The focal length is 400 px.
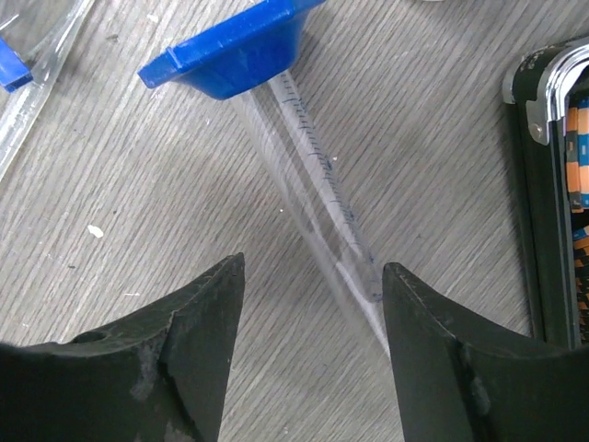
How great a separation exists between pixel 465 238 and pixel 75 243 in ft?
0.526

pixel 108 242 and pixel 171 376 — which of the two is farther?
pixel 108 242

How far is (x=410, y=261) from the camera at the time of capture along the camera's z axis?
17.2 cm

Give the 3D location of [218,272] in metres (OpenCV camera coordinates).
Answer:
(-0.023, 0.016, 0.125)

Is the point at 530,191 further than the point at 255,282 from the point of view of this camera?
No

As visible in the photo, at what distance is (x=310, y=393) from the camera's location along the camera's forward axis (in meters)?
0.194

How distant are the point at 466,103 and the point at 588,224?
63mm

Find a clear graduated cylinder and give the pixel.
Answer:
(314,174)

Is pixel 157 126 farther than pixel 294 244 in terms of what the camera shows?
No

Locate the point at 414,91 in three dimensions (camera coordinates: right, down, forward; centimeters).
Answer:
(4.5, -4.9, 14.7)

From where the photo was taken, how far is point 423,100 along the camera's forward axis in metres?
0.149

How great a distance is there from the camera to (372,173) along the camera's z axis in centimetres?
15.7

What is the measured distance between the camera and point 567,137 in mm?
122

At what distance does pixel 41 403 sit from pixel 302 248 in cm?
12.3

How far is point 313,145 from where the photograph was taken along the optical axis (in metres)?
0.152

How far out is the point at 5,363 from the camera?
42 millimetres

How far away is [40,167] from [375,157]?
4.86 inches

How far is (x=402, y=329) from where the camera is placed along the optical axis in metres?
0.110
